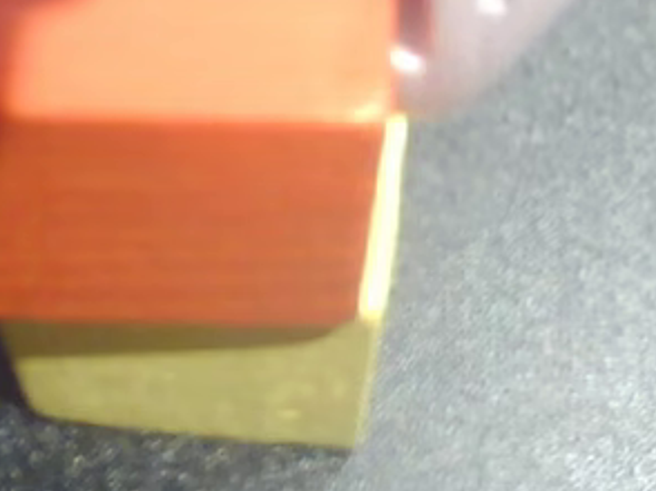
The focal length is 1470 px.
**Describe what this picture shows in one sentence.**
A blurry close-up shows an orange-red blocky shape above a yellow one on a speckled grey surface, with something pale and shiny at the top.

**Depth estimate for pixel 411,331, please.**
Depth: 13.6 centimetres.

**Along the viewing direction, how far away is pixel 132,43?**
8.0 centimetres from the camera.

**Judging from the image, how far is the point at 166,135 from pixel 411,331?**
Just about 6.0 centimetres.

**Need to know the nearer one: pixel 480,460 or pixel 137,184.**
Pixel 137,184 is nearer the lens.

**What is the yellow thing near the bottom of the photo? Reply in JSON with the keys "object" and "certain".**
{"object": "a flat-sided, block-like yellow shape", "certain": false}

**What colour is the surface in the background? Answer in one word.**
Grey

